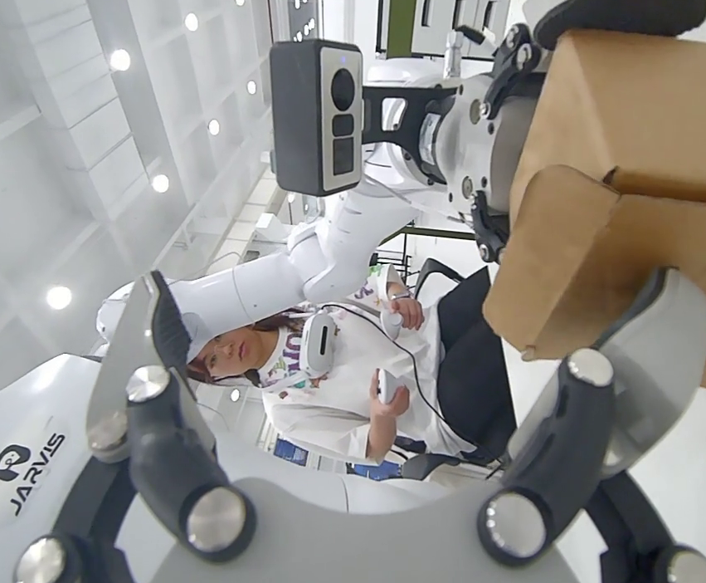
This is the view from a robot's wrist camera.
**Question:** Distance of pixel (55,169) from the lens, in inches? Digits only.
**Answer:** 164.9

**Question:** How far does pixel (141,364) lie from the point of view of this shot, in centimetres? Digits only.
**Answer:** 9.3

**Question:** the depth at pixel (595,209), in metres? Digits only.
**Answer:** 0.087

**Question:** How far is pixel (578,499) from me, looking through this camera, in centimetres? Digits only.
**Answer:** 6.0

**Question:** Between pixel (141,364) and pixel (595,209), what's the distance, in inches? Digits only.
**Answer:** 4.3

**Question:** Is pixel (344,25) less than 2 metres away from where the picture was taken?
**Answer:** No

